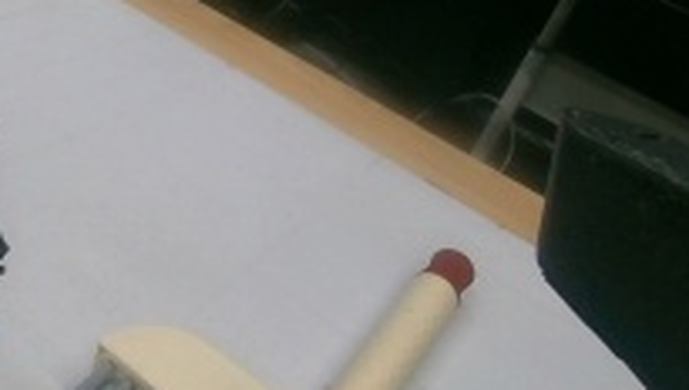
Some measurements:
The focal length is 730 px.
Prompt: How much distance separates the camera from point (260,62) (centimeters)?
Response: 54.9 centimeters

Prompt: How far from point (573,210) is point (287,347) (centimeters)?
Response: 22.9 centimeters

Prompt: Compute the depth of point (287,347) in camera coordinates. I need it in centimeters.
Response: 31.3 centimeters

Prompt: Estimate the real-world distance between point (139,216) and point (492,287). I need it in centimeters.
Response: 18.3 centimeters

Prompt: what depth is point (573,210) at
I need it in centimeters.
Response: 9.9 centimeters

